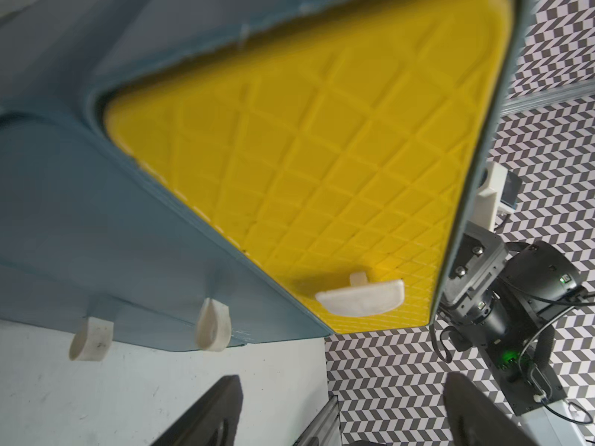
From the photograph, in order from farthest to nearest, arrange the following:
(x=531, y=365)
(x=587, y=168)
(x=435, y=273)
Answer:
(x=587, y=168), (x=531, y=365), (x=435, y=273)

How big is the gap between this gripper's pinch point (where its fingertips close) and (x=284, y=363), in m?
0.420

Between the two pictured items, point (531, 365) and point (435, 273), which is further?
point (531, 365)

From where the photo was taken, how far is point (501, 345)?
0.855 ft

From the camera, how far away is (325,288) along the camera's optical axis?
0.403ft

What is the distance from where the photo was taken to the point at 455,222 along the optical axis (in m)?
0.074

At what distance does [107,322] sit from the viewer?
0.150 metres

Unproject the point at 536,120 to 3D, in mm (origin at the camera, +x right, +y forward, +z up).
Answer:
(687, 662, 275)

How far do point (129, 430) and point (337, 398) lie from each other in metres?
0.612

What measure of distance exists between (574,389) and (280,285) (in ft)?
2.546

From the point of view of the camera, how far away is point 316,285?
0.120 metres

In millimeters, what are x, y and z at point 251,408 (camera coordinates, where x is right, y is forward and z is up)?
(-62, 346, -240)

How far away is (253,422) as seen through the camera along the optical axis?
1.133 ft

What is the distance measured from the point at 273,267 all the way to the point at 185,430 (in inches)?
2.07

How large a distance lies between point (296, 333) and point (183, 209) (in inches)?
6.21

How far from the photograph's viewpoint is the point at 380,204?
67mm

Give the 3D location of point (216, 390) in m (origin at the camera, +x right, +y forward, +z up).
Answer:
(-0.024, 0.078, -0.048)

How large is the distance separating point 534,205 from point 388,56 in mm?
844

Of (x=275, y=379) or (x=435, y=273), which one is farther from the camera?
(x=275, y=379)

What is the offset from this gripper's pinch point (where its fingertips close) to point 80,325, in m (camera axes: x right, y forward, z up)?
(-0.139, 0.068, -0.006)

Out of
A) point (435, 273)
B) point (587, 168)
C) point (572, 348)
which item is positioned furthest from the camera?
point (587, 168)

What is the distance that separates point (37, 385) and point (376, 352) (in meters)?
0.676

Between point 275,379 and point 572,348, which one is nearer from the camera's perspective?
point 275,379

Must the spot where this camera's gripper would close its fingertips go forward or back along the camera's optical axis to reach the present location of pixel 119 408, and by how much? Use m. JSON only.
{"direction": "forward", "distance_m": 0.100}

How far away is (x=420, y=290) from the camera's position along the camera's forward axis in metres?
0.125

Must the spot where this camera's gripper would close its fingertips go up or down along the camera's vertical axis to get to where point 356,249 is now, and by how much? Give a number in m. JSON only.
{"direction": "up", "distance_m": 0.043}

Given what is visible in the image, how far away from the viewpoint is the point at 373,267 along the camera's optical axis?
0.338ft
